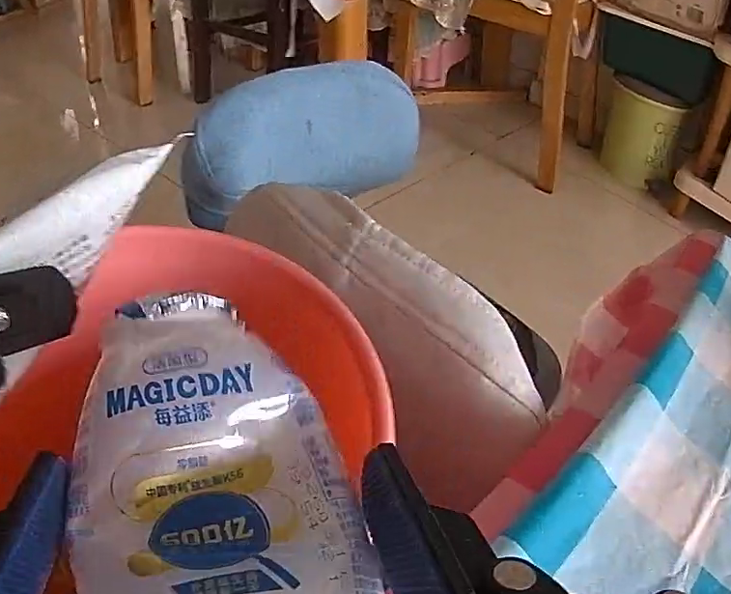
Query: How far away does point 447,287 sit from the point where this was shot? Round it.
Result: ~29 cm
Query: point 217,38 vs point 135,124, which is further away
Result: Point 217,38
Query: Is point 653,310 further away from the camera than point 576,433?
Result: Yes
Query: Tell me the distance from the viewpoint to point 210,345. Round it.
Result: ~13 cm
